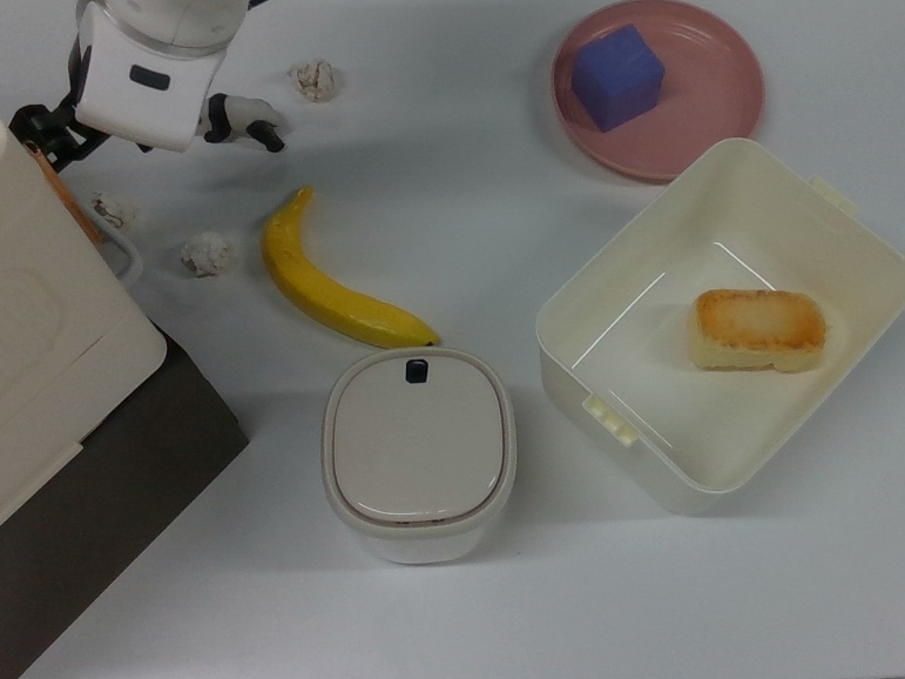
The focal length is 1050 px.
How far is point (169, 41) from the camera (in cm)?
59.0
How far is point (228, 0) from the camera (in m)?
0.570
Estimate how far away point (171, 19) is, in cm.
57.8
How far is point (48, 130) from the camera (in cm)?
65.8
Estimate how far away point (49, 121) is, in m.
0.663
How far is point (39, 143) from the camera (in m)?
0.656
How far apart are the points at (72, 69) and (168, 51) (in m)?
0.100
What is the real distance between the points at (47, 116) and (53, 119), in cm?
0.4
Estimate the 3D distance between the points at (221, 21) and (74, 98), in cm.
13.7
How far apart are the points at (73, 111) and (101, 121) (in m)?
0.109
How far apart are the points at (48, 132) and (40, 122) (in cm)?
0.8
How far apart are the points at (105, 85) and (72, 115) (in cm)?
10.8
